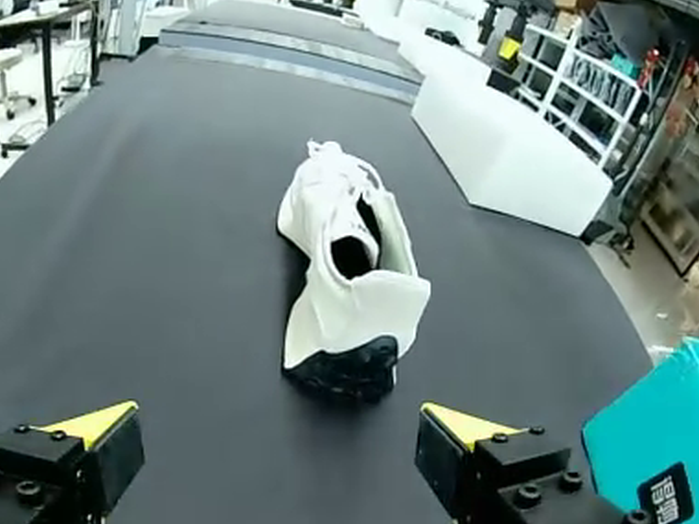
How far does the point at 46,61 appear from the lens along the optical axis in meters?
1.175

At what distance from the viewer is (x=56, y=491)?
0.166 ft

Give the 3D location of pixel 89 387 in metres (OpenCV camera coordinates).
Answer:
(-0.178, 0.089, 0.214)

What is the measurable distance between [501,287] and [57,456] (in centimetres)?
49.1

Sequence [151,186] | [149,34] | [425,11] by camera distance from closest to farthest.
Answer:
1. [151,186]
2. [149,34]
3. [425,11]

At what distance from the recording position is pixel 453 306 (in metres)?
0.413

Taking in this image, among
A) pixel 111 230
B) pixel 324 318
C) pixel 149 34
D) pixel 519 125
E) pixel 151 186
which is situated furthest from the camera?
pixel 149 34

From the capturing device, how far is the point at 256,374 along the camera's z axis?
27.6 cm

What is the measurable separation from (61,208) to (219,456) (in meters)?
0.305

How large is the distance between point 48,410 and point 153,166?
0.328 meters

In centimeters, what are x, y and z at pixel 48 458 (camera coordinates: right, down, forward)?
(-5.8, 4.0, 5.2)

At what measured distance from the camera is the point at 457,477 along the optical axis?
83 mm

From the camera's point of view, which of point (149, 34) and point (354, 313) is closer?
point (354, 313)

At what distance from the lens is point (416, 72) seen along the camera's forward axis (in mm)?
1453

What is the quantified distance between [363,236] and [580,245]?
60.2 centimetres

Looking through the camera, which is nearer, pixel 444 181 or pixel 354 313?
pixel 354 313

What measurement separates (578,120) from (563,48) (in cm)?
84.7

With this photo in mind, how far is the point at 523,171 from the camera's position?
0.584 metres

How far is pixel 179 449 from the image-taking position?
21.2 cm

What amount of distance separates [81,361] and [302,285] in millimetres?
206

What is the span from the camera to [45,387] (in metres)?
0.198

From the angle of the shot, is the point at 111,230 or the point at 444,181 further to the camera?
the point at 444,181

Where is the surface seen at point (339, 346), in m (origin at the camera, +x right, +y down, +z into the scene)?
(-0.006, 0.057, 0.256)
